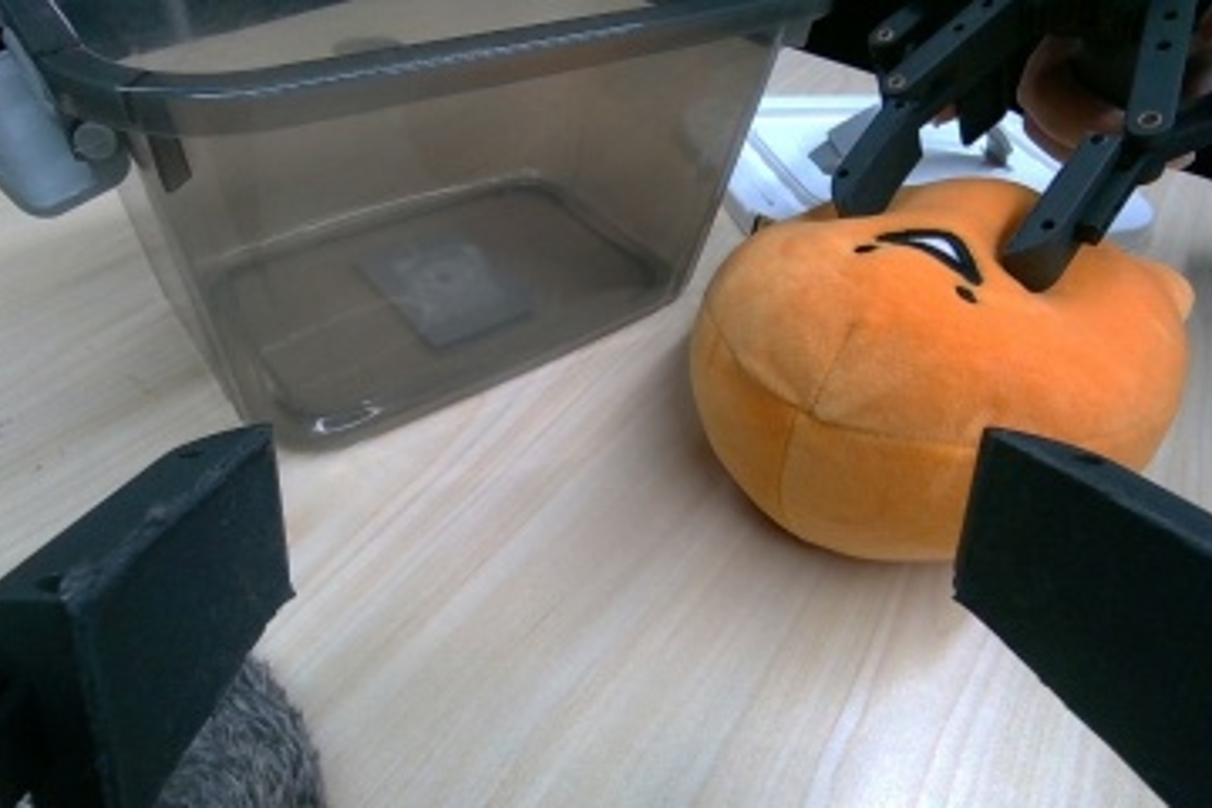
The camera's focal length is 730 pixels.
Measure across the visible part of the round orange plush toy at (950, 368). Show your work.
Actual span: about 13.4 cm
Opposite edges: (704, 421), (1184, 318)
Apparent span = sqrt((1184 - 704)^2 + (421 - 318)^2) = 491 px
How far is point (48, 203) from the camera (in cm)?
16.1
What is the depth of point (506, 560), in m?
0.22
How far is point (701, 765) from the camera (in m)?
0.18
